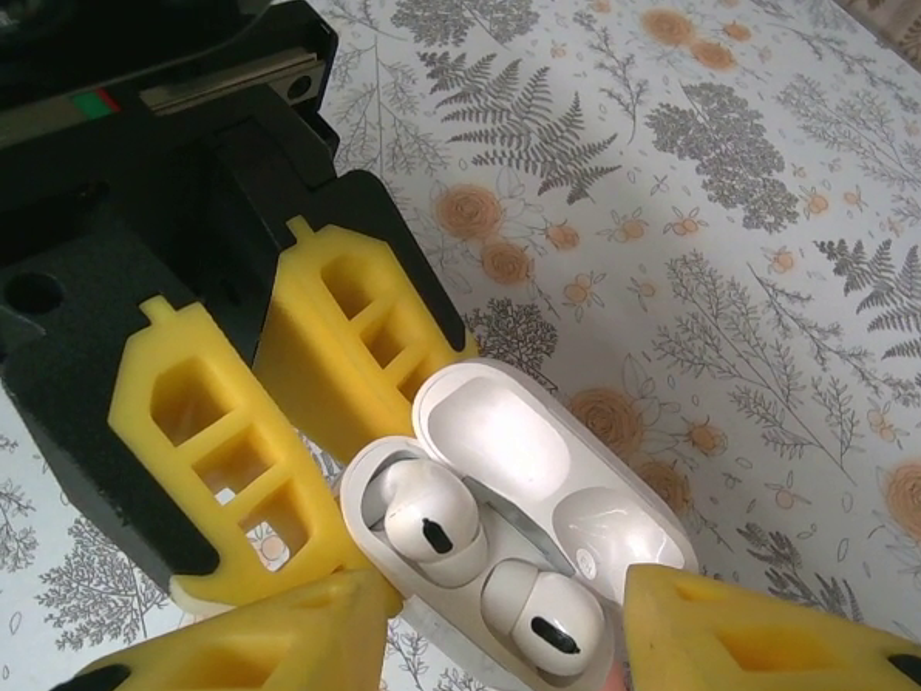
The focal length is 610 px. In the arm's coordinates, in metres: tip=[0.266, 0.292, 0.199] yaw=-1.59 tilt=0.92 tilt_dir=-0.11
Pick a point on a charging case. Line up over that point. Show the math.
Charging case: pixel (618, 527)
Going straight down, the gripper lands at: (499, 600)
Gap right in the picture ≈ 0.021 m
Gap up in the picture ≈ 0.011 m
Picture right, in the arm's axes = (cos(yaw), sin(yaw)) = (cos(-1.59), sin(-1.59)) = (-0.019, -1.000)
Picture up, in the arm's axes = (-sin(yaw), cos(yaw)) = (1.000, -0.019)
Move = gap right × picture right + gap up × picture up = 0.021 × (-0.019, -1.000) + 0.011 × (1.000, -0.019) = (0.011, -0.021) m
Goal = tip + move = (0.266, 0.292) + (0.011, -0.021) = (0.277, 0.271) m
Distance to move = √(0.011² + (-0.021)²) = 0.024 m
Lined up before moving (within 0.02 m)? 0.024 ≥ 0.02, so no
